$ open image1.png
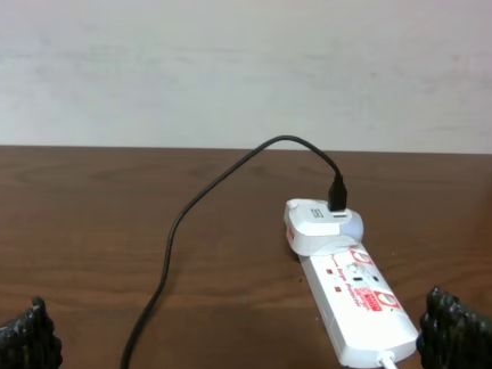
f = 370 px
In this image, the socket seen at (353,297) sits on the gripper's right.
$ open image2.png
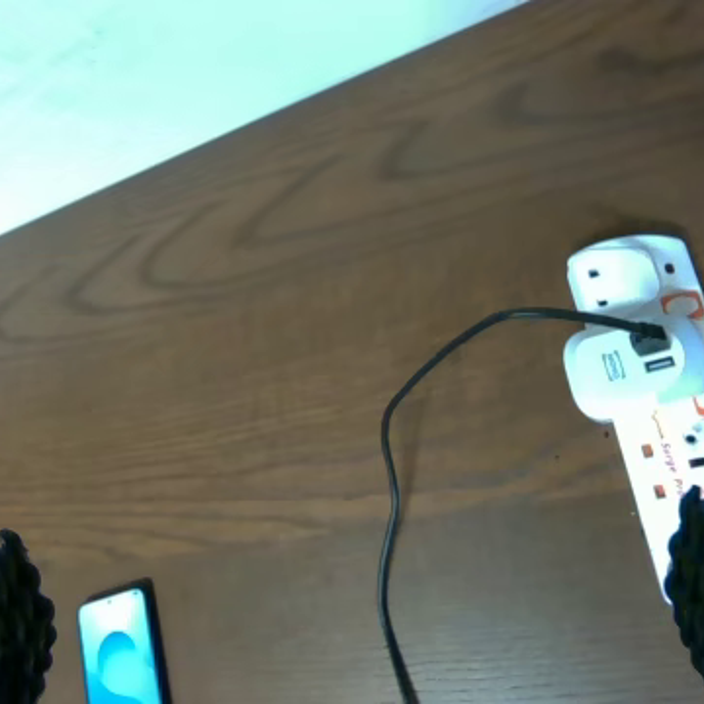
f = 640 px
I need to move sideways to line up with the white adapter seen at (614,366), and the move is 14.4 centimetres to the right.
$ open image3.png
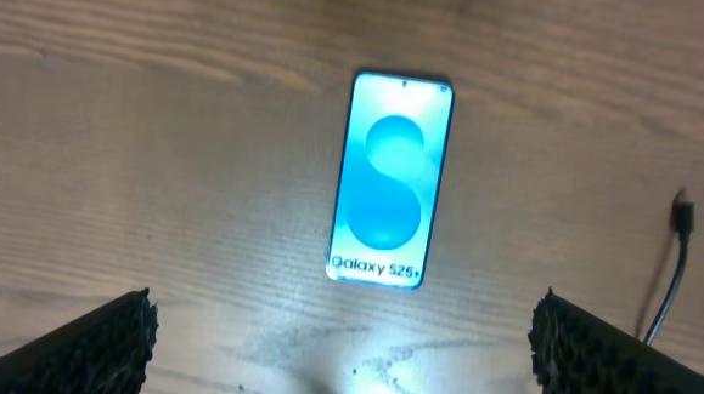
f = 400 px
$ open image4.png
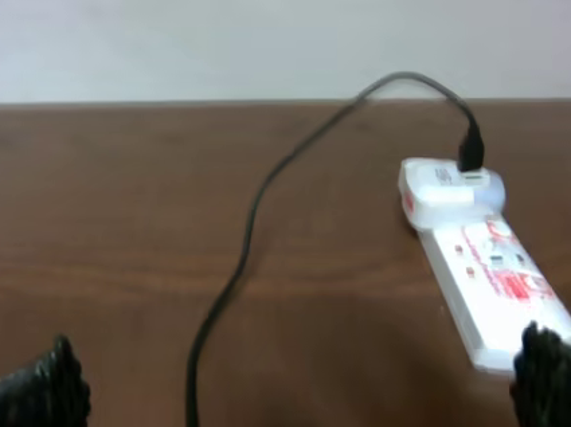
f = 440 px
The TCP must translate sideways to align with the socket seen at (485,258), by 13.1 centimetres to the right.
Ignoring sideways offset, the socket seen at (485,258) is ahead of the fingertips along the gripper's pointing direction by 18.7 centimetres.
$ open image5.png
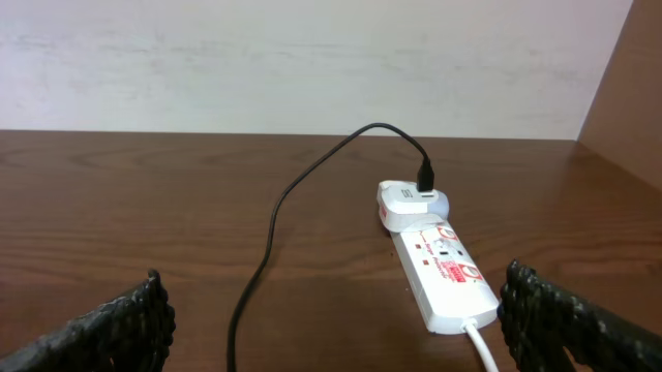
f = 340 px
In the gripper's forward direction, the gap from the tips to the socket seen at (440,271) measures 16.7 centimetres.
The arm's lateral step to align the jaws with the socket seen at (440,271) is 9.8 centimetres to the right.
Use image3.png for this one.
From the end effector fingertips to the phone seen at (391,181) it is 20.5 centimetres.
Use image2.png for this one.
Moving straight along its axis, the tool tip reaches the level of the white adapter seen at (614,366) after 22.6 centimetres.
